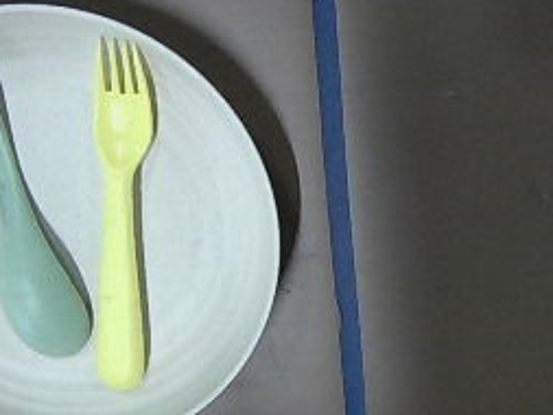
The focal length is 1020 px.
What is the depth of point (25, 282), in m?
0.454
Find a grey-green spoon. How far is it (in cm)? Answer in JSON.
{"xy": [40, 298], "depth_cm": 45.8}
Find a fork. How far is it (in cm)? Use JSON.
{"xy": [123, 116], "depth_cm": 43.5}
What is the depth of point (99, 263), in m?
0.460
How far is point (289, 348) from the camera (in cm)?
48.1
